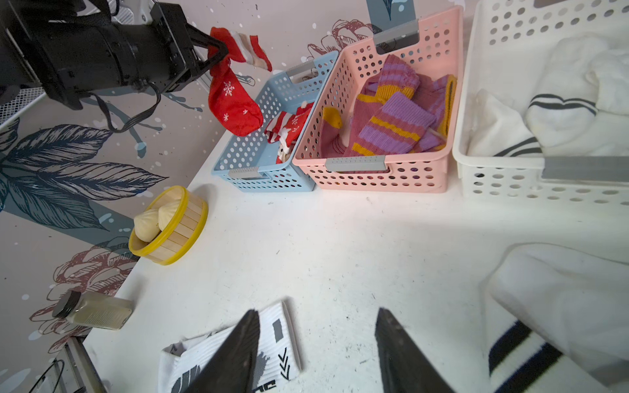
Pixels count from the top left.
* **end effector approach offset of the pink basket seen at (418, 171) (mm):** 182
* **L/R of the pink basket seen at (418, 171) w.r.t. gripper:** right
